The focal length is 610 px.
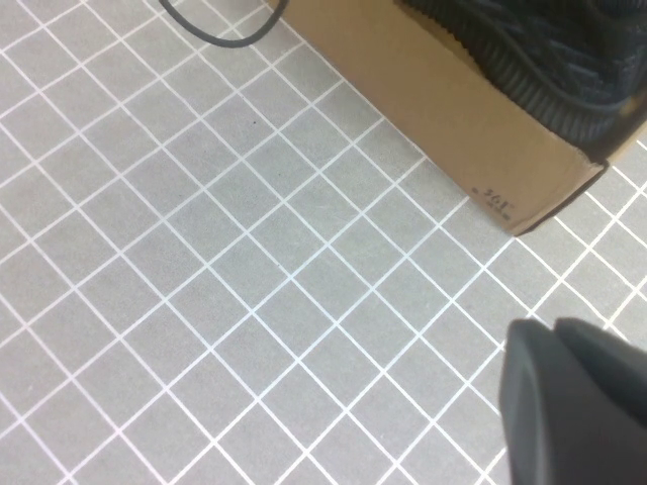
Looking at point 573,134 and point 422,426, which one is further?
point 422,426

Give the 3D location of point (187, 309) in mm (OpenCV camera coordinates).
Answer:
(-91, 43, 434)

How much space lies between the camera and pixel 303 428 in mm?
416

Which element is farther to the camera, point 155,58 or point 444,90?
point 155,58

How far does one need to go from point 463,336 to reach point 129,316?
0.243m

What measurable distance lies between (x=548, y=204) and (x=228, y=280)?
0.768 feet

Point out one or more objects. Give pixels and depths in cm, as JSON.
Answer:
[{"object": "box", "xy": [434, 111], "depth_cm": 45.9}]

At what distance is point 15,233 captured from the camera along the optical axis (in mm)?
437

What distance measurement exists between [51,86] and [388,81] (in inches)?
10.41

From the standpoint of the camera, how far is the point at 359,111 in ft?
1.682

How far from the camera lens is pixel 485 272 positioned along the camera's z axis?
18.76 inches

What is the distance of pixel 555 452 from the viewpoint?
0.078 m

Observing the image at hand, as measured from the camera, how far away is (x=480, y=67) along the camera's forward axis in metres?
0.397

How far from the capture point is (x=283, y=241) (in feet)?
1.516

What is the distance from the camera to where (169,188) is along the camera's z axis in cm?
46.5

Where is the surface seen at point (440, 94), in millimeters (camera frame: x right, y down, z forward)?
(90, -111, 439)

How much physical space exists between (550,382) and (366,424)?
0.345 metres

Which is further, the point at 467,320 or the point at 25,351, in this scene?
the point at 467,320
